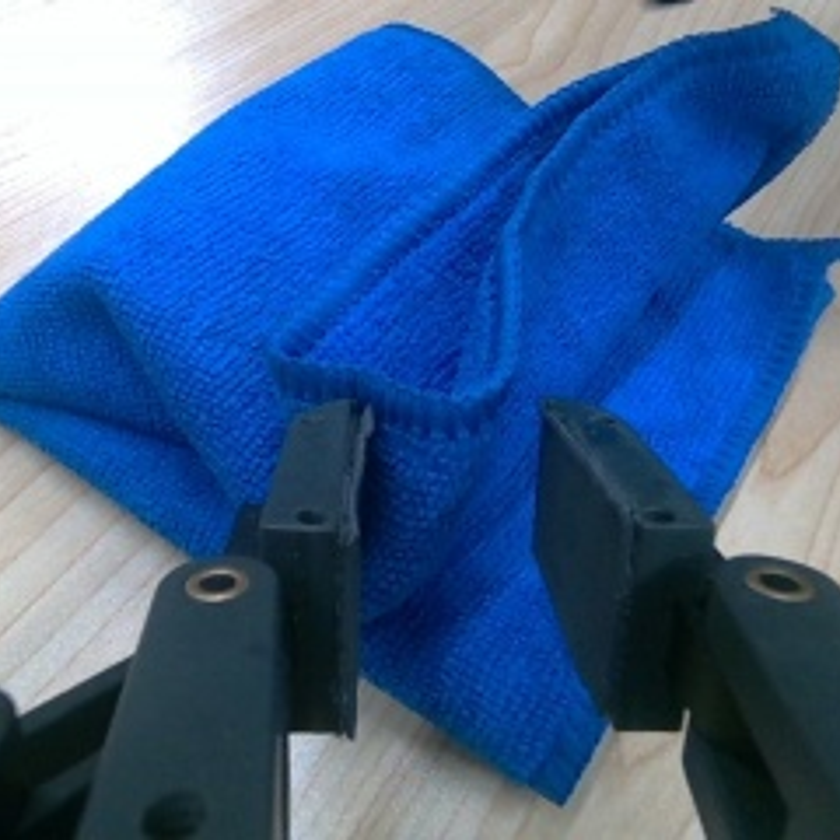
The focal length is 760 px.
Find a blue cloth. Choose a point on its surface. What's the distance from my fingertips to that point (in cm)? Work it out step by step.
Where the fingertips would meet: pixel (436, 470), depth ≈ 11.4 cm
Blue cloth: pixel (418, 246), depth ≈ 13.3 cm
Ahead = object depth − fingertip depth = 13.3 − 11.4 = 1.9 cm
Right of the fingertips ≈ -0.1 cm
Down from the fingertips ≈ -3.8 cm
Distance = √(ahead² + right² + down²) = √(1.9² + (-0.1)² + (-3.8)²) = 4.2 cm
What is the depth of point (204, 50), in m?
0.24
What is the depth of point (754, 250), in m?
0.19
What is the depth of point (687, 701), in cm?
7.4
